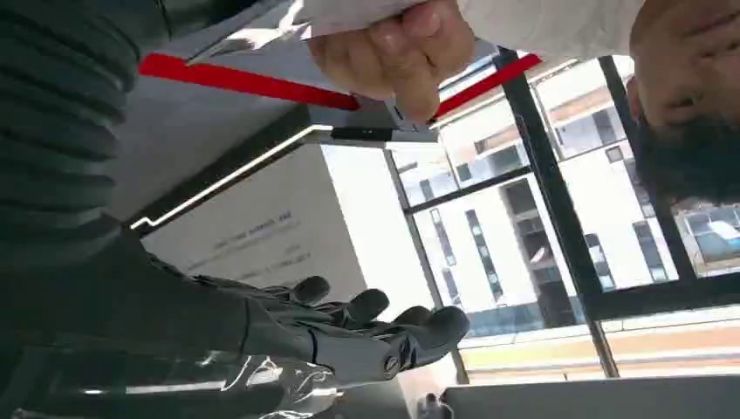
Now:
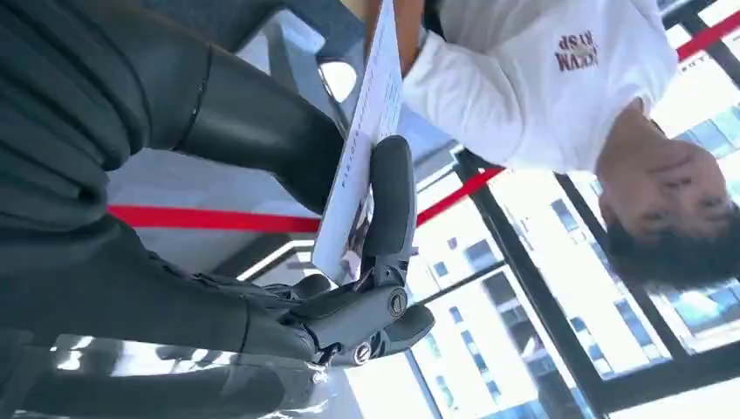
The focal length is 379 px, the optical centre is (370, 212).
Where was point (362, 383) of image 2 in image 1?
[372, 269]
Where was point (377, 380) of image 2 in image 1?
[386, 267]
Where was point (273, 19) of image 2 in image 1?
out of view
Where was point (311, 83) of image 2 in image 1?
out of view
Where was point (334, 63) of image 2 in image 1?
out of view
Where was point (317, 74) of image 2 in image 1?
out of view
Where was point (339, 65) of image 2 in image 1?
out of view
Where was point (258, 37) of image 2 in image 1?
out of view
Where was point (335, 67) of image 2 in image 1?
out of view
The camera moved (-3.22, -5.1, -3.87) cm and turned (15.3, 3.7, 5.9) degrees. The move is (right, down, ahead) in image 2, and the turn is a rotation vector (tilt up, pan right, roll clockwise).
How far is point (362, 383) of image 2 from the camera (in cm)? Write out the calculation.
Same point in image 1: (372, 269)
Lens distortion: small
Corrected for the turn = (372, 269) rotated by (-15.3, -3.7, -5.9) degrees = (358, 380)
Parallax in x = 358 - 362 = -4 px, too small to triangulate
Depth ≈ 297.1 cm
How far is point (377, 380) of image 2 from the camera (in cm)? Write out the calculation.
Same point in image 1: (386, 267)
Lens distortion: small
Corrected for the turn = (386, 267) rotated by (-15.3, -3.7, -5.9) degrees = (373, 376)
Parallax in x = 373 - 377 = -4 px, too small to triangulate
Depth ≈ 313.9 cm
